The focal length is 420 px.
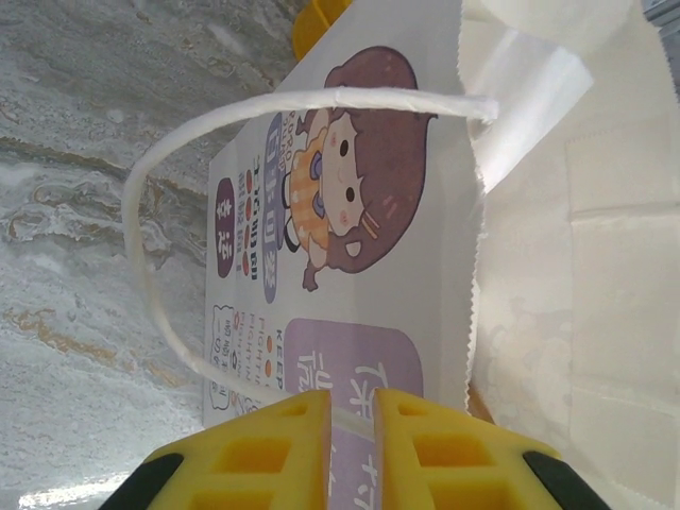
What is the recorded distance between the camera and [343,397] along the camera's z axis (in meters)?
0.138

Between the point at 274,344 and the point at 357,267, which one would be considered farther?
the point at 274,344

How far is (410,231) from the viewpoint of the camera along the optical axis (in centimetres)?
11.3

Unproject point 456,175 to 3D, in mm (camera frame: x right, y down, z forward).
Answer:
(26, -19, 99)

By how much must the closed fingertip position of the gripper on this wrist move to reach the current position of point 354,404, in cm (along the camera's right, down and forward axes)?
(0.2, 1.2, 3.9)

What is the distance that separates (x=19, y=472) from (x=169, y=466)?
11.47 inches

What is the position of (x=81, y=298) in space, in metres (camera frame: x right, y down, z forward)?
(-0.182, 0.029, 0.286)

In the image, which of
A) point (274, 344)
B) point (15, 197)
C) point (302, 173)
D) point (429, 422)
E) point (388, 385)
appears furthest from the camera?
point (15, 197)

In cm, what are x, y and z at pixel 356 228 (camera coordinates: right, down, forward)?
(0.4, -0.9, 13.5)

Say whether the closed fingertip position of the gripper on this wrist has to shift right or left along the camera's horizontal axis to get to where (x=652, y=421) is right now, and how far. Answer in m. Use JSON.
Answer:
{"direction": "right", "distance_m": 0.119}

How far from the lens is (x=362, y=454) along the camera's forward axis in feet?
0.430

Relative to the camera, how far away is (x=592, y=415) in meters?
0.180

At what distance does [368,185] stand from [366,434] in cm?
7.5

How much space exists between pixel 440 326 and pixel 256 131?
0.585ft

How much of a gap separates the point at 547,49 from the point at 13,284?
330mm

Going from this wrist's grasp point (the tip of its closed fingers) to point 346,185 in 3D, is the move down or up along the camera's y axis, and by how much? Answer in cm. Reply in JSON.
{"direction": "up", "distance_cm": 5.8}

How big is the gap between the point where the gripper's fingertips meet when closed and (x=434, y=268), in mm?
40

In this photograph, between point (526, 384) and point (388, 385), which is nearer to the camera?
point (388, 385)

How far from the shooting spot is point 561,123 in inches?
7.62

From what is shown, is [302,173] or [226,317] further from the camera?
[226,317]

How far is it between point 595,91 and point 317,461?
0.191 m

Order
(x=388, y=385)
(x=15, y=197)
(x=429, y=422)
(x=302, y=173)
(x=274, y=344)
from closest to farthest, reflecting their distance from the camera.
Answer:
(x=429, y=422) < (x=388, y=385) < (x=302, y=173) < (x=274, y=344) < (x=15, y=197)

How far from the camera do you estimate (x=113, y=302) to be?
0.967 feet

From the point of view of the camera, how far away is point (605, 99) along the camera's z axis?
0.177 meters

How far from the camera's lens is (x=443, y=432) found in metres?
0.070

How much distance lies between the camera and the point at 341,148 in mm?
141

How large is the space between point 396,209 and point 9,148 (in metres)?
0.287
